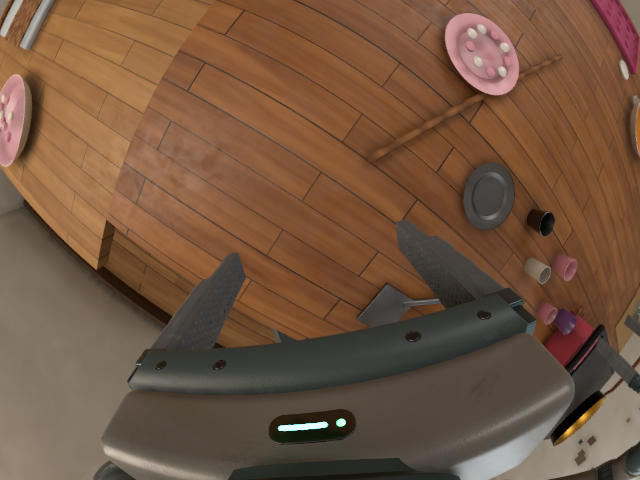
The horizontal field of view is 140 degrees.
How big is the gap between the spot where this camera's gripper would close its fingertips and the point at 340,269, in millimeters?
281

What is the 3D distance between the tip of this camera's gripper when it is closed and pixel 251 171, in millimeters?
270

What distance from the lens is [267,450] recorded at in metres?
0.041

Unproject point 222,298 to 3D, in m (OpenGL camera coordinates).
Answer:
(-0.063, -0.038, -0.159)

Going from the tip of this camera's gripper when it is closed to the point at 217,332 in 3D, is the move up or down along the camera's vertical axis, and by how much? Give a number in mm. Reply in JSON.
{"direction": "down", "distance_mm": 46}

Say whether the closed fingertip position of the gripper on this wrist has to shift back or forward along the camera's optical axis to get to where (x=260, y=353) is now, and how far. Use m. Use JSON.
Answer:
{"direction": "back", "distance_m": 0.135}

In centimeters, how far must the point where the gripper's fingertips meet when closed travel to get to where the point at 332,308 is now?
33.1

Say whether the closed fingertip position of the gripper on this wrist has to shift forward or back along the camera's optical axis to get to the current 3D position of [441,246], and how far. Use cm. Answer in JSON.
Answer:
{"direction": "back", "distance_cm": 6.8}

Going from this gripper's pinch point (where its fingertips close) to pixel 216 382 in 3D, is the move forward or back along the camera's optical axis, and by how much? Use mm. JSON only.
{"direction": "back", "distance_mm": 145}

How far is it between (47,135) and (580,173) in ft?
4.445

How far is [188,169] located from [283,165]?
17.3 cm

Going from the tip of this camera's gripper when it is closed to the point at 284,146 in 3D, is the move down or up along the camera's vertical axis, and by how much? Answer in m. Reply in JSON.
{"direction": "up", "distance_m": 0.162}

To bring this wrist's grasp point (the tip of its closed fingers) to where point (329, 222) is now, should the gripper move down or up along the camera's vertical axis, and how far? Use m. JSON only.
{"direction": "up", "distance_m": 0.039}

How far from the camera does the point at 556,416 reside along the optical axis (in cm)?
3.2

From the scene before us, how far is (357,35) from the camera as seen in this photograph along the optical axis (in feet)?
1.126

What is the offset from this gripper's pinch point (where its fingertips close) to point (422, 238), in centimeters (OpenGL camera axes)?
(6.6, 0.9, 5.1)

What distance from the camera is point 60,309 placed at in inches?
34.05

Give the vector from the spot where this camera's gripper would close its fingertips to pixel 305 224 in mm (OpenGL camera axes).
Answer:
(-24, 35, -244)

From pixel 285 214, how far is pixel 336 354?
1.282 feet

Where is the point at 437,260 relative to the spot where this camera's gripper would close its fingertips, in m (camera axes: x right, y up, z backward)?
(0.063, -0.002, 0.080)
